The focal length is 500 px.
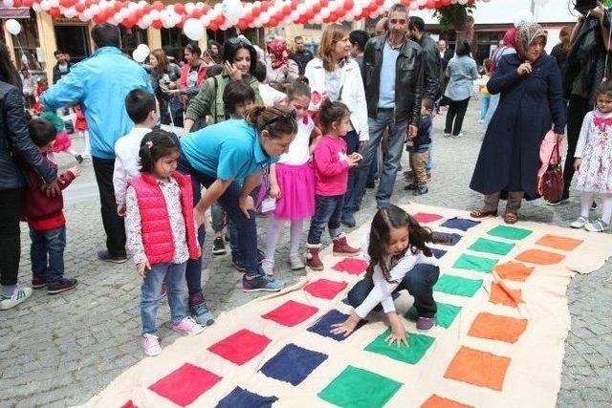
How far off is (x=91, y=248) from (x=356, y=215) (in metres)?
2.46

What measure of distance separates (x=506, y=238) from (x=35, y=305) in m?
3.66

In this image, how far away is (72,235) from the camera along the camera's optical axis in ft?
15.1

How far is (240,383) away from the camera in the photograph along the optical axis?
96.0 inches

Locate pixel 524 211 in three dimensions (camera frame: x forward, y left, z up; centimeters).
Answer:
(507, -222, -8)

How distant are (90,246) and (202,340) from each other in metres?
2.04

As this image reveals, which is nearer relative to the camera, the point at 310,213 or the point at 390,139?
the point at 310,213

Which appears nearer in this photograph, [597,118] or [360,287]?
[360,287]

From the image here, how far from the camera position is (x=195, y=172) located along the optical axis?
3041mm

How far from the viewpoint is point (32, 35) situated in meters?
15.7

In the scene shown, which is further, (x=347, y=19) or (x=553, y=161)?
(x=347, y=19)

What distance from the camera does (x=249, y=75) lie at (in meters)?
3.88

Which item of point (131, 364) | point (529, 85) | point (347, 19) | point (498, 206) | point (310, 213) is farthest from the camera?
point (347, 19)

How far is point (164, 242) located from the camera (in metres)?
2.61

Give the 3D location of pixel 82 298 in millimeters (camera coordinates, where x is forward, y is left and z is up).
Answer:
(3404, 1519, -644)

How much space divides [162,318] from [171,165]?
107cm

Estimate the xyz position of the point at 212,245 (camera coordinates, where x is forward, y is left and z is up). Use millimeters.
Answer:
(4312, 803, -354)

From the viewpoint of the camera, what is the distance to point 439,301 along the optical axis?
3234 mm

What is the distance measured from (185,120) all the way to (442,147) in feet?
18.5

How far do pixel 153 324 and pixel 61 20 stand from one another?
16.3m

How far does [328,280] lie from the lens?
3.58 meters

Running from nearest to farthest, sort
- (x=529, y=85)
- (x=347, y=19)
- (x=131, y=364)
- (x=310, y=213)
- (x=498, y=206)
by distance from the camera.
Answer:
(x=131, y=364)
(x=310, y=213)
(x=529, y=85)
(x=498, y=206)
(x=347, y=19)

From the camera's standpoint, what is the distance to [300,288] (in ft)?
11.4
